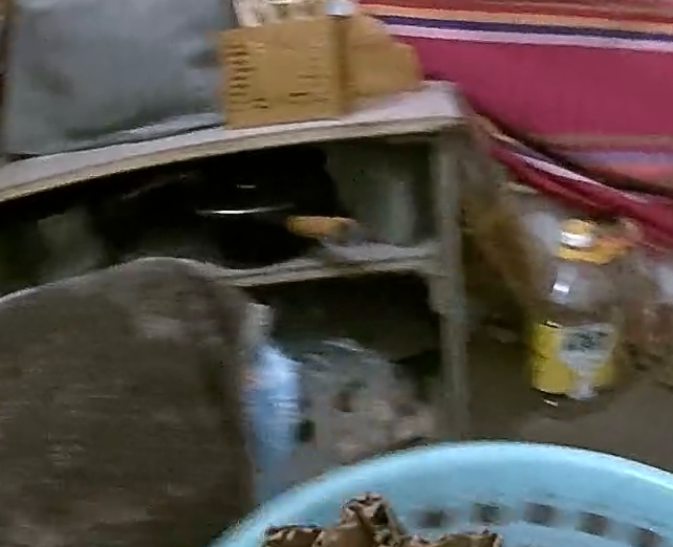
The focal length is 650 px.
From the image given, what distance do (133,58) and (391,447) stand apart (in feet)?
2.39

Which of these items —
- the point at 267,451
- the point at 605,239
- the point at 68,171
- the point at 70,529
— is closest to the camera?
the point at 70,529

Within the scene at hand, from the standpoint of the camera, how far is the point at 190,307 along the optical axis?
0.47 meters

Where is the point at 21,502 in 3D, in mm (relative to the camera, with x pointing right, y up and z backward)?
(-163, -102, -282)

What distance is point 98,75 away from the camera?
2.845 feet

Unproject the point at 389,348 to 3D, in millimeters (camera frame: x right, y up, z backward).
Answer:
(88, -125, -1072)

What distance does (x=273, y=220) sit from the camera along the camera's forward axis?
0.86 meters

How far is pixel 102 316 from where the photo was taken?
1.492 ft

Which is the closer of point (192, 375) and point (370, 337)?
point (192, 375)

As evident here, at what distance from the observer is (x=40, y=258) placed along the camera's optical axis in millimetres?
977

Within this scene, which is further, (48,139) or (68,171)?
(48,139)

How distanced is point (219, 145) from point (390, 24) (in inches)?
17.79

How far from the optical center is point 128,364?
0.39m

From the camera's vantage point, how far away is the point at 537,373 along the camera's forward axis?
1.05 m

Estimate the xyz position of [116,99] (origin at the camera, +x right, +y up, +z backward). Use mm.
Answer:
(-322, 260, -877)

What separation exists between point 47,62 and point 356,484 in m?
0.90

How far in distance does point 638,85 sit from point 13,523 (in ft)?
3.86

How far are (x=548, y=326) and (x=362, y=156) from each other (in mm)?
421

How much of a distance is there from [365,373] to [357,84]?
0.45 meters

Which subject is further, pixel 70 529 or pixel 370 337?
pixel 370 337

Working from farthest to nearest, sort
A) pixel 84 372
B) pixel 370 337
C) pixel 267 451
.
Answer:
pixel 370 337 → pixel 267 451 → pixel 84 372

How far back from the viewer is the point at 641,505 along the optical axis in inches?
8.92

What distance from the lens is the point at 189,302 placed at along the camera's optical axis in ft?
1.58
